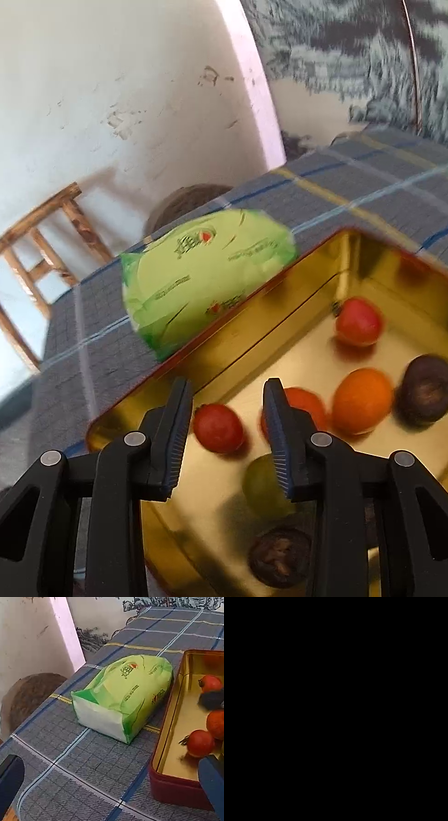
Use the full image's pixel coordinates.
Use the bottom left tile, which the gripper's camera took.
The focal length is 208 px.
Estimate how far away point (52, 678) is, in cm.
95.2
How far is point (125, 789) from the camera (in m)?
0.208
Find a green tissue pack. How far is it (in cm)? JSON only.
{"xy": [124, 697], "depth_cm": 24.8}
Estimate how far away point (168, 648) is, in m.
0.448
